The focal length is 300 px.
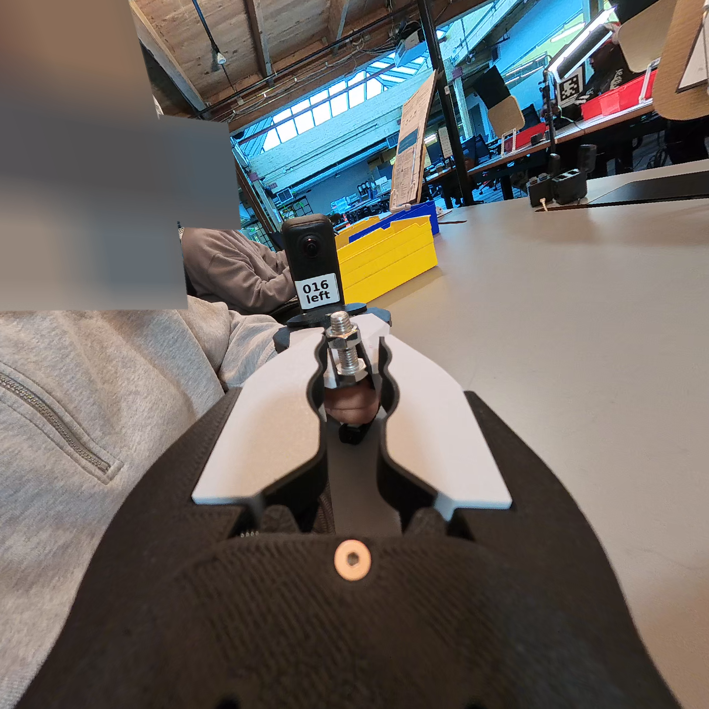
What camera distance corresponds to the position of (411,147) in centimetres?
124.5

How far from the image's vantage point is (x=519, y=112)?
218.8 centimetres

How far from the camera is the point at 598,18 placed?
1482 mm

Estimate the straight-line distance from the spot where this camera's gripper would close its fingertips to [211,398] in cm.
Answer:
25.9

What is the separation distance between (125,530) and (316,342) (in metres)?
0.078

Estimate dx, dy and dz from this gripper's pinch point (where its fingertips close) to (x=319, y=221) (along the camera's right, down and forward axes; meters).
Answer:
(-0.029, -0.104, 0.102)

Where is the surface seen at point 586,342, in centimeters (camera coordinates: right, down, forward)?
(20.9, -1.1, 26.8)

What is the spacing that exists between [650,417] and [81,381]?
1.276 feet

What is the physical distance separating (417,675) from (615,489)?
188mm

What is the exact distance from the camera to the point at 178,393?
0.305 m

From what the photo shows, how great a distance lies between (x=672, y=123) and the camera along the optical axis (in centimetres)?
141.8

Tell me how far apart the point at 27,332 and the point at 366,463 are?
26.4 centimetres

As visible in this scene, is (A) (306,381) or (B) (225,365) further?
(B) (225,365)

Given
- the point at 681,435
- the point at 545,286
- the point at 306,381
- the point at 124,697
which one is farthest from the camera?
the point at 545,286

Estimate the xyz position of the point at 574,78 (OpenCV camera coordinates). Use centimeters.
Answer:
(188.6, -236.4, 255.1)

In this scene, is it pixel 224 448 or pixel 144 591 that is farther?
pixel 224 448

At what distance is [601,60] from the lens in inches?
80.13

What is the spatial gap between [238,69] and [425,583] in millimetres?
6391

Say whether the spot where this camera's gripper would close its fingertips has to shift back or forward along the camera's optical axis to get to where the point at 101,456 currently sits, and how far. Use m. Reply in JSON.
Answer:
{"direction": "forward", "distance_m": 0.064}

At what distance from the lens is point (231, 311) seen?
480mm

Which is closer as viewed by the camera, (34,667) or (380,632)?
(380,632)

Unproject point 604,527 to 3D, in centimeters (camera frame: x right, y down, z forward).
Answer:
(12.8, 8.9, 15.3)

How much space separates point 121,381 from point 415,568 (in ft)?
0.951

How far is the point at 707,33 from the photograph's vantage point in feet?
0.888

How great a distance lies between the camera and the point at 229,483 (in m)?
0.066

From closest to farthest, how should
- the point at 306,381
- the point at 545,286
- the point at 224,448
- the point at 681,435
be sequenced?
the point at 224,448 → the point at 306,381 → the point at 681,435 → the point at 545,286

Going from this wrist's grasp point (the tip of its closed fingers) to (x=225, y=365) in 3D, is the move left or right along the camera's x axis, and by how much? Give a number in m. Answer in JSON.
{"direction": "left", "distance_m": 0.174}
